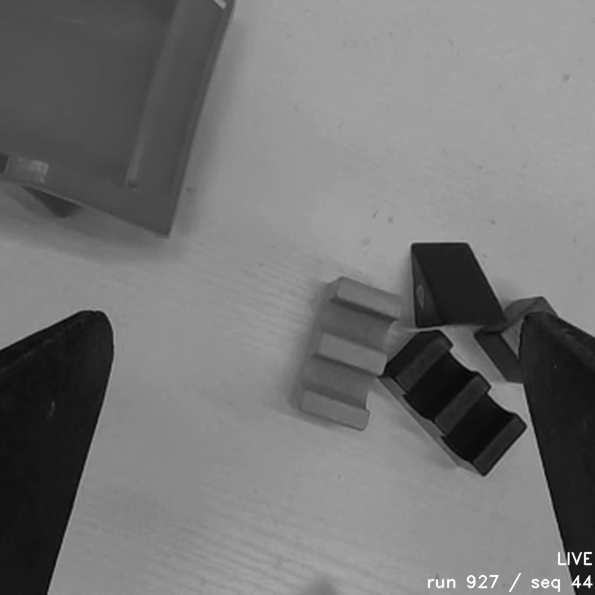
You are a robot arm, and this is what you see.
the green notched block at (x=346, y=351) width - 0.029 m
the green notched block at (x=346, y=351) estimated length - 0.058 m
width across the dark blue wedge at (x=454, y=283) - 0.035 m
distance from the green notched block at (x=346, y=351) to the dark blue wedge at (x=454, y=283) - 0.059 m
